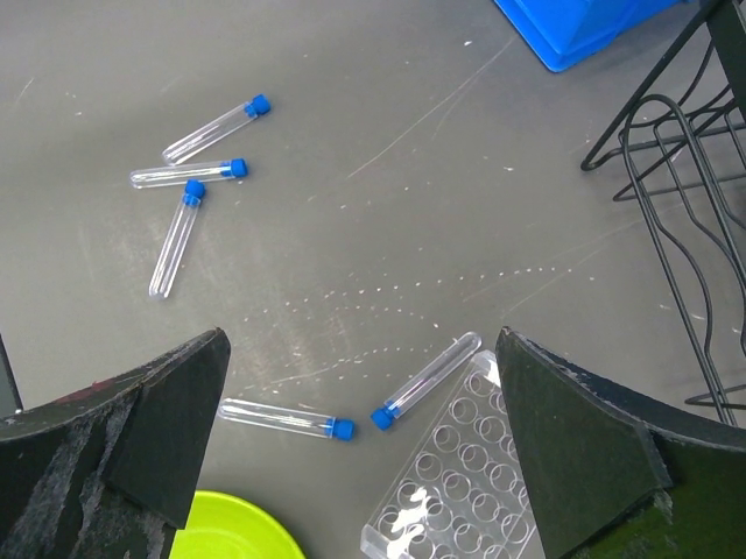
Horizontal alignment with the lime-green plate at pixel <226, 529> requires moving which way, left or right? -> left
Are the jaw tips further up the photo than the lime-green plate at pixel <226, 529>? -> yes
